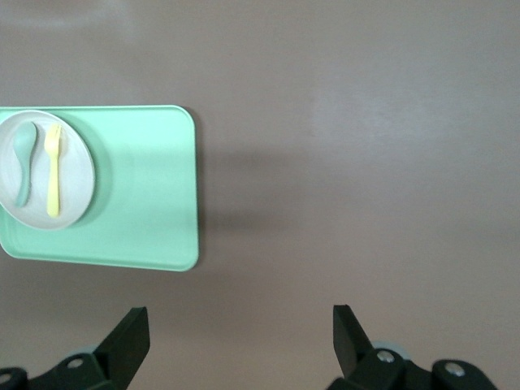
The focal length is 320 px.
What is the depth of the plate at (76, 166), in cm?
53.6
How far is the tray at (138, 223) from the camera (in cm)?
54.5
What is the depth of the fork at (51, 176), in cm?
53.6
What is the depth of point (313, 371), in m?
0.52
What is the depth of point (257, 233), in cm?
49.7
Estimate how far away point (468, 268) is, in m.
0.45
